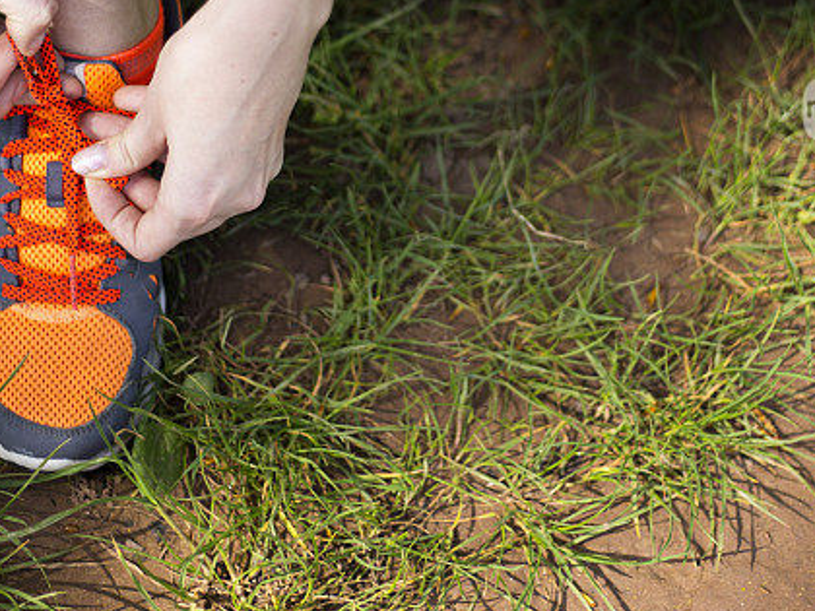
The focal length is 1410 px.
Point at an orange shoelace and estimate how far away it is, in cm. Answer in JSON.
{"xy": [59, 214], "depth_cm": 64.4}
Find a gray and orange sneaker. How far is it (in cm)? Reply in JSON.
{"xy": [57, 274], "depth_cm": 64.1}
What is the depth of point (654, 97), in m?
0.746
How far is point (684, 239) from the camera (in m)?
0.716
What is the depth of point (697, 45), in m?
0.754
